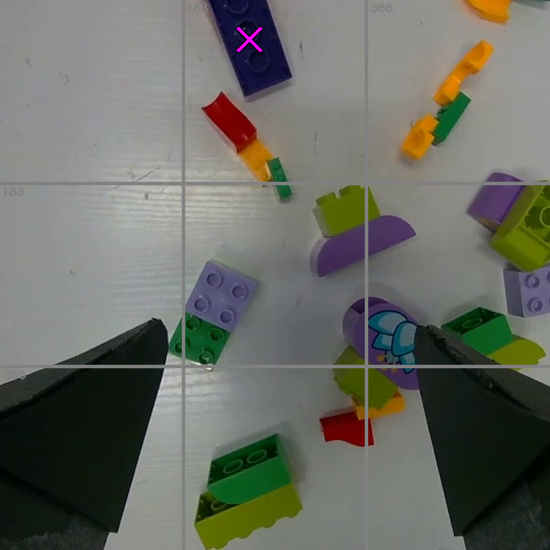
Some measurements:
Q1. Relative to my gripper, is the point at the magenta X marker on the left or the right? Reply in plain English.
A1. The side of the gripper that the point at the magenta X marker is on is the left.

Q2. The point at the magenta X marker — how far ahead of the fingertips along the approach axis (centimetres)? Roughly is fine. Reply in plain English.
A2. The fingertips would come level with the point at the magenta X marker after a forward move of 19 centimetres.

